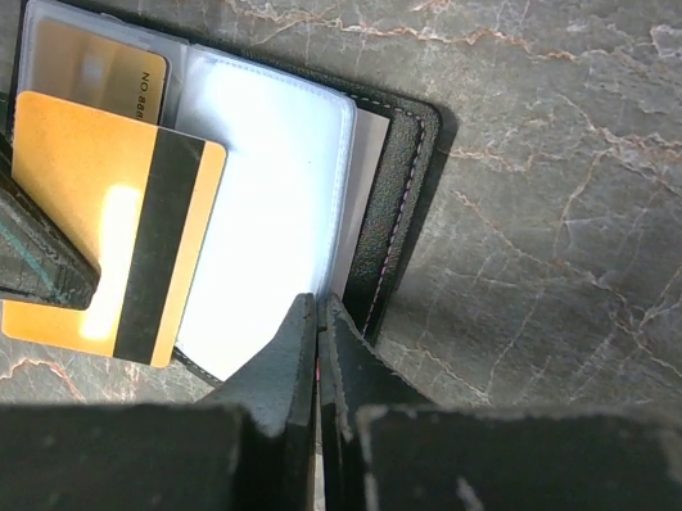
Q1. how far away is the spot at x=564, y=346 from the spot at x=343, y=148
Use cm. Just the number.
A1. 7.0

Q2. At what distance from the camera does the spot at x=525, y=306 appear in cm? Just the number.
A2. 13.2

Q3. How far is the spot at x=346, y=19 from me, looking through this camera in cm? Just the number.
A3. 13.9

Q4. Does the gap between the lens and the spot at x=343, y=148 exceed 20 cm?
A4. nope

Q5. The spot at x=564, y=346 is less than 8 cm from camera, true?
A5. nope

